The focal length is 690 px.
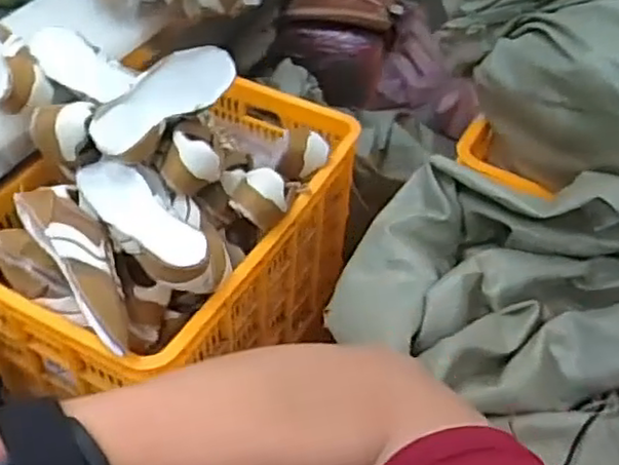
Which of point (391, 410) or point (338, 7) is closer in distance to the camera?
point (391, 410)

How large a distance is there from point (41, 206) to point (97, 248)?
0.296ft

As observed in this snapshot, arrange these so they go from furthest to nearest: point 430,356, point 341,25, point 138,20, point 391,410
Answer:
point 341,25
point 138,20
point 430,356
point 391,410

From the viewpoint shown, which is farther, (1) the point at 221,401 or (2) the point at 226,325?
(2) the point at 226,325

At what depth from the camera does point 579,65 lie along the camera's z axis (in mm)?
807

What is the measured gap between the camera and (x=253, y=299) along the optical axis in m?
1.05

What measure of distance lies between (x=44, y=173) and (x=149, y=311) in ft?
1.09

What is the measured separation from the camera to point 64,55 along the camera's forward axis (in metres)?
1.04

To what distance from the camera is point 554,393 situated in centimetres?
73.4

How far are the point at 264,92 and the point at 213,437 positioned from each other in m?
1.06

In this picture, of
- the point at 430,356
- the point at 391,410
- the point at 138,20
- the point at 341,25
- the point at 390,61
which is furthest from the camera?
the point at 390,61

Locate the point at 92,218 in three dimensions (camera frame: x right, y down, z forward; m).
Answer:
(-0.272, -0.018, 0.859)

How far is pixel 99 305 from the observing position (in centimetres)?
80.4

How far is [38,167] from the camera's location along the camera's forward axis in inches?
42.46

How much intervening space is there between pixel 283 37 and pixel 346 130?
0.54m

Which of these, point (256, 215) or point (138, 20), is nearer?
point (256, 215)

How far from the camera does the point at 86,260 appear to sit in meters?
0.82

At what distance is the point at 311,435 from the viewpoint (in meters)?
0.27

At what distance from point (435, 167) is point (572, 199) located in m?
0.15

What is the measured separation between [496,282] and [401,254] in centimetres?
10.9

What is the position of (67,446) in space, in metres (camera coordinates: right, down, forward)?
(-0.087, 0.077, 0.246)

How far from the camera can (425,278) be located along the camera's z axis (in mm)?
774

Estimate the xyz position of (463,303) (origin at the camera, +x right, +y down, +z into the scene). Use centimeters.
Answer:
(16.5, 7.6, 73.7)
